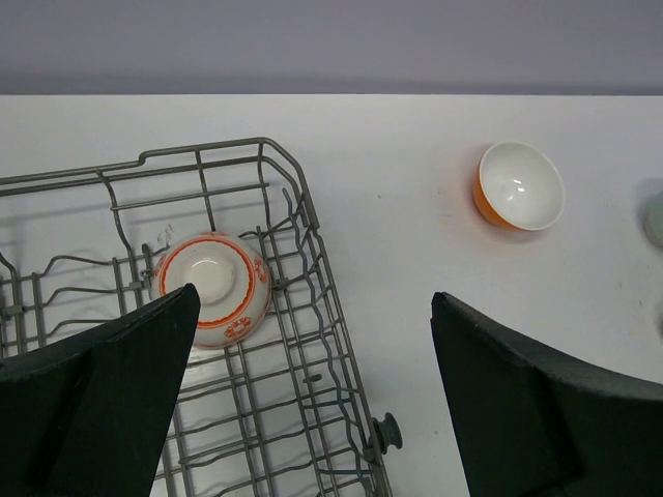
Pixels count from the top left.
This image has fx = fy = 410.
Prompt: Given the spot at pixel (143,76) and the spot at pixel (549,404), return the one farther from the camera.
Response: spot at pixel (143,76)

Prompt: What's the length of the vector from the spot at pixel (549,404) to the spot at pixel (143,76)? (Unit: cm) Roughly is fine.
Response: 50

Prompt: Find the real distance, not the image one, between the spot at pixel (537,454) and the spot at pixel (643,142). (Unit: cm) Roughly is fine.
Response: 75

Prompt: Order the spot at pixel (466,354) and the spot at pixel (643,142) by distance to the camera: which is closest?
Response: spot at pixel (466,354)

